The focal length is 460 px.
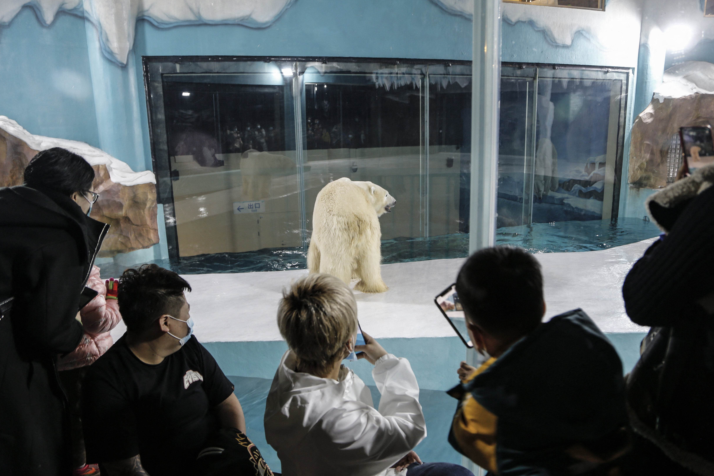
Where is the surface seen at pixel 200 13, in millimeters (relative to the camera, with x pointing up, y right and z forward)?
(1817, -1267, 3754)

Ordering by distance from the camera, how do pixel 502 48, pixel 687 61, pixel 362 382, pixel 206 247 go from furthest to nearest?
1. pixel 206 247
2. pixel 502 48
3. pixel 687 61
4. pixel 362 382

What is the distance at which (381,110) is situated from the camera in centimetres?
390

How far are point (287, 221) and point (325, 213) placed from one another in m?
1.45

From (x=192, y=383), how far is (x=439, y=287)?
2.23 m

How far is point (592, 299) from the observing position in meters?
3.08

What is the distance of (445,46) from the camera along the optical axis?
363 centimetres

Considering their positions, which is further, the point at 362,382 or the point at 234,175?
the point at 234,175

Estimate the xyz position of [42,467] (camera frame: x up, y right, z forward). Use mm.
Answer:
(-599, -820, 1206)

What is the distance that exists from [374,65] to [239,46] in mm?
1107

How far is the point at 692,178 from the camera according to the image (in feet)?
2.37

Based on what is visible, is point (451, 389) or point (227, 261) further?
point (227, 261)

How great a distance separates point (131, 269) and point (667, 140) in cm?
216

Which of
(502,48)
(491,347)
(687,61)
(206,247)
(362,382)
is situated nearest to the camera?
(491,347)

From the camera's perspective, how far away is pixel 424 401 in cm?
263

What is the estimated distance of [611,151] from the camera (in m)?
3.07

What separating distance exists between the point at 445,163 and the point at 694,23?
7.12 feet

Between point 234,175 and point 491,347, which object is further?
point 234,175

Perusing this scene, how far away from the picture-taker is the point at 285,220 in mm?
4269

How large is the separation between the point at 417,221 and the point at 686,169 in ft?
11.2

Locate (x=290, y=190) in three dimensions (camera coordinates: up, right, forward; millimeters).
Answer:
(433, -600, 4195)

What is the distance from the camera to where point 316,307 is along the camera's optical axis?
0.95 m

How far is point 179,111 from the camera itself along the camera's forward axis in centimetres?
394
